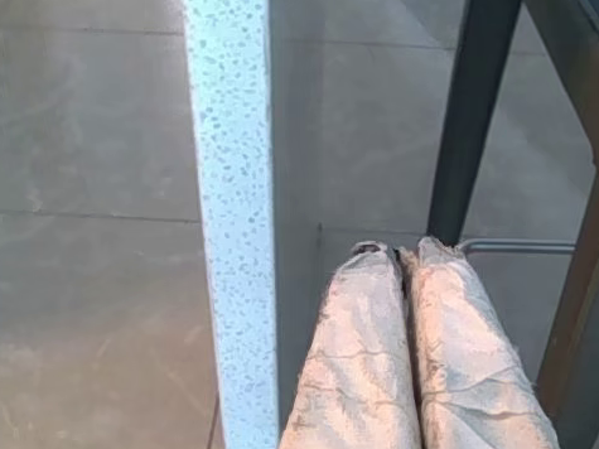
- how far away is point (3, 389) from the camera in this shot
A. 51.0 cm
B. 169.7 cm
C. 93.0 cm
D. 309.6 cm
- C
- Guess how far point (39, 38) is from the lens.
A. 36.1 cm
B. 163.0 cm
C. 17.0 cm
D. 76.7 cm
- B
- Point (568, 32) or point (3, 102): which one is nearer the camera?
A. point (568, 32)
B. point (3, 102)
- A
